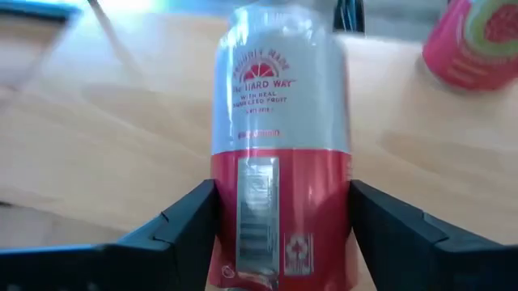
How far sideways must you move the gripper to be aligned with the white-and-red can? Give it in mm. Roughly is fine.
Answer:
The lateral move that lines the hand up with the white-and-red can is 5 millimeters left.
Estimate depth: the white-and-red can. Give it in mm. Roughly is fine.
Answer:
The white-and-red can has a depth from the camera of 85 millimeters.
